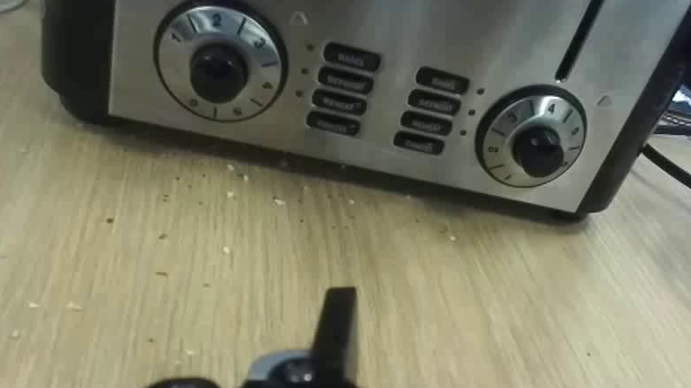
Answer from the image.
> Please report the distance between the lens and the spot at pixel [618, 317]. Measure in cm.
28.1 cm.
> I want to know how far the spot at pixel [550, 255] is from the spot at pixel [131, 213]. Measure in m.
0.191 m.
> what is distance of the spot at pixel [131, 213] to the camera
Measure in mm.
258 mm.
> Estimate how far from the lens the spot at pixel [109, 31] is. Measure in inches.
10.5 in.
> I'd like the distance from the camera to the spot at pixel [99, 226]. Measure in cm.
24.8 cm.
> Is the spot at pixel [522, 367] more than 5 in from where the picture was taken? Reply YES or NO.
YES.
